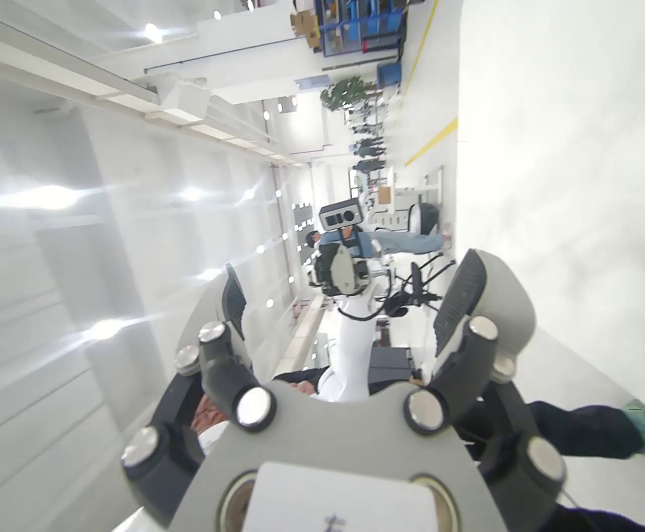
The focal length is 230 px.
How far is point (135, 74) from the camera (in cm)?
460.6
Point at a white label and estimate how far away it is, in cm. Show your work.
Location: (292, 497)
Edges: (252, 496), (432, 496)
Span in pixels = 432 - 252 = 180 px
Physical span: about 3.4 cm
Distance = focal length * physical span / span in pixels = 230 * 3.4 / 180 = 4.3 cm
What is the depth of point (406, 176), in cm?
480.1
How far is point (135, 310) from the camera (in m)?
4.378
